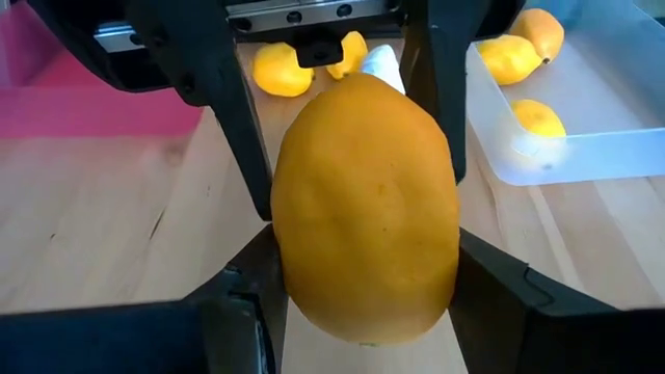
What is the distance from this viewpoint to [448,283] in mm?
85

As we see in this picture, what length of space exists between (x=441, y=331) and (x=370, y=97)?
193 mm

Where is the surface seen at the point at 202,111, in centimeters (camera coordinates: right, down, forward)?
(-14.2, -8.1, 37.1)

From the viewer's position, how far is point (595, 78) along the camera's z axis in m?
0.38

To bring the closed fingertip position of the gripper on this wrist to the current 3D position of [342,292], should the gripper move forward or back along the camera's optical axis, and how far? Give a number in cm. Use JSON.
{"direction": "back", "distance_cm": 2.6}

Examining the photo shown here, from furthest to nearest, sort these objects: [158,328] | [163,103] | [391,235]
[163,103] → [391,235] → [158,328]

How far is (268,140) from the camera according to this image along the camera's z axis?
343mm

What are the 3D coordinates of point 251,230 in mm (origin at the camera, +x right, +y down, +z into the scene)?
(-66, 37, 280)

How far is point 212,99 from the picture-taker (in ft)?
0.35

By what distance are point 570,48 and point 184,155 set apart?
1.569 ft

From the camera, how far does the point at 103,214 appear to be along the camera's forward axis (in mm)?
295

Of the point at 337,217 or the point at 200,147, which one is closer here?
the point at 337,217

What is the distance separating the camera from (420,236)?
0.261 ft

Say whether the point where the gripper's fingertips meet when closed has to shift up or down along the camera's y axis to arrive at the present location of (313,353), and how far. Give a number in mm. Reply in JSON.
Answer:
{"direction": "down", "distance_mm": 92}

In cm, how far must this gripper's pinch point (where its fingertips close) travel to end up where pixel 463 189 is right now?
21.5

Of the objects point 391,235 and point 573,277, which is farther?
point 573,277

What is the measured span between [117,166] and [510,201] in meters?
0.37

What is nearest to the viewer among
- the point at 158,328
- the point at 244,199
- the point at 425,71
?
the point at 158,328

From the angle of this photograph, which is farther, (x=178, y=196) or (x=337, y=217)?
(x=178, y=196)

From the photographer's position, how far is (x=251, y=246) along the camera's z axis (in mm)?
88

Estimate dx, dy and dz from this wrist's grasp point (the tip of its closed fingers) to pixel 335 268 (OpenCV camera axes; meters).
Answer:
(-0.010, 0.002, -0.027)

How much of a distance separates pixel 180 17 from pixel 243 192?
8.29 inches

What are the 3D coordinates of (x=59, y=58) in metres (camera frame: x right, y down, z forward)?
(-0.366, -0.171, 0.451)

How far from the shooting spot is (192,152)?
1.107ft

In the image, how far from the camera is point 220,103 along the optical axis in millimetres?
106

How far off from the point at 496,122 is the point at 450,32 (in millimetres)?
194

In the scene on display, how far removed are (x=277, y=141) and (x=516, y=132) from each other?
213 millimetres
